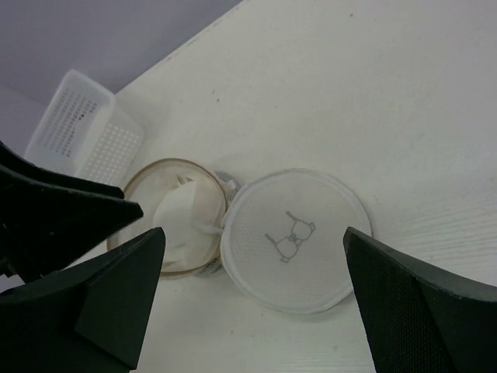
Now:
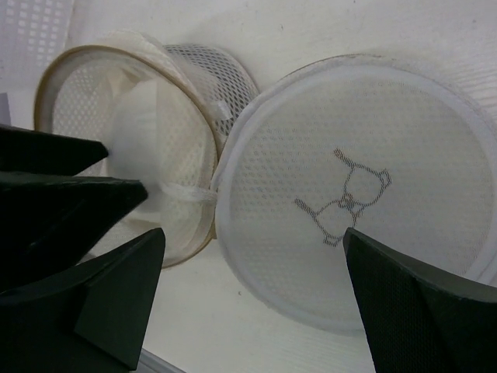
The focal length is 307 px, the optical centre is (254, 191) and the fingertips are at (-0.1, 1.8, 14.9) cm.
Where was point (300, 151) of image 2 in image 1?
[268, 211]
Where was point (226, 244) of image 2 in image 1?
[226, 257]
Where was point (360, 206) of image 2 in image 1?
[300, 240]
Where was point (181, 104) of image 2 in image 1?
[210, 185]
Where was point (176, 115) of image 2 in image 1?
[206, 191]
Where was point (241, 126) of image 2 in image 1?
[239, 196]
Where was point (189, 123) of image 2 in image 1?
[213, 194]
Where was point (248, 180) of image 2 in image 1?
[241, 222]
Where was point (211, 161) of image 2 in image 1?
[222, 213]
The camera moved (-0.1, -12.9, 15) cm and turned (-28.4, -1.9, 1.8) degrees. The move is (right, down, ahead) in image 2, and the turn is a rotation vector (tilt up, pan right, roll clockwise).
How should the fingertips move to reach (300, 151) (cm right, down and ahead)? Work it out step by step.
Match in image 1: (268, 211)
Lens distortion: small
With the camera's turn undone = (268, 211) rotated by (28.4, 1.9, -1.8) degrees = (278, 49)
Shift in y = 49 - 151 = -102 px
Pixels from centre = 49 - 191 = -142 px
Depth = (focal length * move down - pixels from centre * move ahead) / shift = (307 * (-12.9) - (-142) * 15) / (-102) = (-3960.3 - (-2130)) / (-102) = -1830.3 / (-102) = 17.9 cm
Right of the camera = (x - centre x) * depth / focal length = (300 - 254) * 17.9 / 307 = 2.7 cm
Down from the camera = (y - centre y) * depth / focal length = (151 - 191) * 17.9 / 307 = -2.3 cm
Offset = (right, down, depth) - fingertips = (2.7, -2.3, 17.9) - (-0.1, 1.8, 14.9) = (2.8, -4.1, 3.0) cm
Would the fingertips close on that exact spot? no
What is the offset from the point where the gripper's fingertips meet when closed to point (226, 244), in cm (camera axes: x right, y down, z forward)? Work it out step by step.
Match in image 1: (226, 257)
Lens distortion: small
With the camera's turn undone = (226, 257) rotated by (28.4, 1.9, -1.8) degrees = (236, 102)
Shift in y = 102 - 244 = -142 px
Pixels from centre = 102 - 191 = -89 px
Depth = (focal length * move down - pixels from centre * move ahead) / shift = (307 * (-12.9) - (-89) * 15) / (-142) = (-3960.3 - (-1335)) / (-142) = -2625.3 / (-142) = 18.5 cm
Right of the camera = (x - centre x) * depth / focal length = (226 - 254) * 18.5 / 307 = -1.7 cm
Down from the camera = (y - centre y) * depth / focal length = (244 - 191) * 18.5 / 307 = 3.2 cm
Offset = (right, down, depth) - fingertips = (-1.7, 3.2, 18.5) - (-0.1, 1.8, 14.9) = (-1.6, 1.4, 3.6) cm
Would the fingertips close on that exact spot? no
